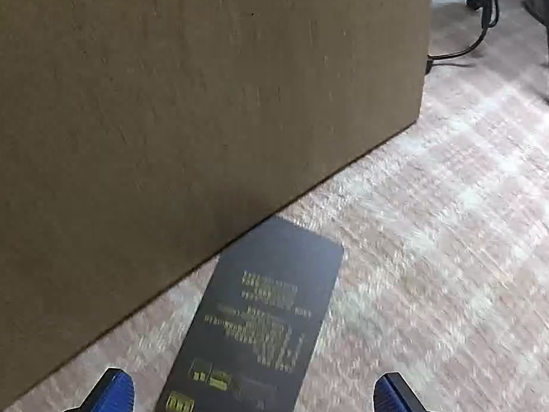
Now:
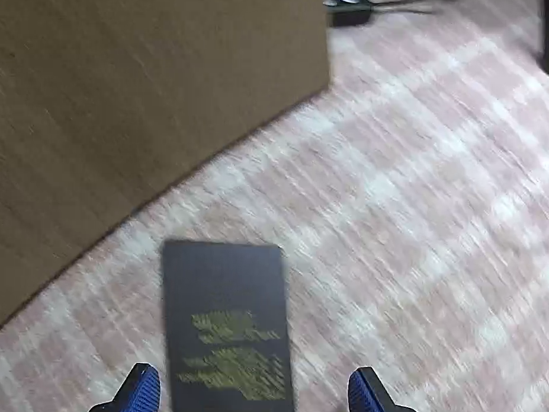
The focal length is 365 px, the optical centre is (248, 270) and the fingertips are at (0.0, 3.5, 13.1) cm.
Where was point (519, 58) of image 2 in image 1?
[534, 100]
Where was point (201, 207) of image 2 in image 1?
[336, 208]
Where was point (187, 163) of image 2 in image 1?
[323, 172]
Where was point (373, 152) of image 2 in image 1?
[458, 170]
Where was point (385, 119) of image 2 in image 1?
[460, 147]
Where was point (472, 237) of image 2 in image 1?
[536, 232]
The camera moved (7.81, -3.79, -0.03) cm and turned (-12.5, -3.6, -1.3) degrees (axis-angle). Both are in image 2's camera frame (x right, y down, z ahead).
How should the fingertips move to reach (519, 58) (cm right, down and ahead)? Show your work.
In image 1: (534, 100)
Lens distortion: too large to triangulate
Estimated depth ~ 16.6 cm
Right of the camera ~ 18.6 cm
Down from the camera ~ -14.5 cm
From the fingertips = (right, down, depth) - fingertips = (18.6, -14.5, 16.6) - (0.0, 3.5, 13.1) = (18.6, -18.0, 3.5) cm
Between the fingers? no
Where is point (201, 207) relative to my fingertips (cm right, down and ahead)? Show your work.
In image 1: (336, 208)
Lens distortion: small
With the camera's turn undone = (336, 208) rotated by (12.5, 3.6, 1.3) degrees = (370, 122)
Parallax in x = 370 - 201 = 169 px
Pixels from centre = 370 - 248 = 122 px
Depth = (focal length * move right - pixels from centre * move ahead) / parallax = (365 * 7.81 - 122 * (-0.03)) / 169 = (2850.65 - (-3.66)) / 169 = 2854.31 / 169 = 16.9 cm
Right of the camera = (x - centre x) * depth / focal length = (201 - 248) * 16.9 / 365 = -2.2 cm
Down from the camera = (y - centre y) * depth / focal length = (207 - 270) * 16.9 / 365 = -2.9 cm
From the fingertips = (right, down, depth) - fingertips = (-2.2, -2.9, 16.9) - (0.0, 3.5, 13.1) = (-2.2, -6.4, 3.8) cm
Between the fingers? no
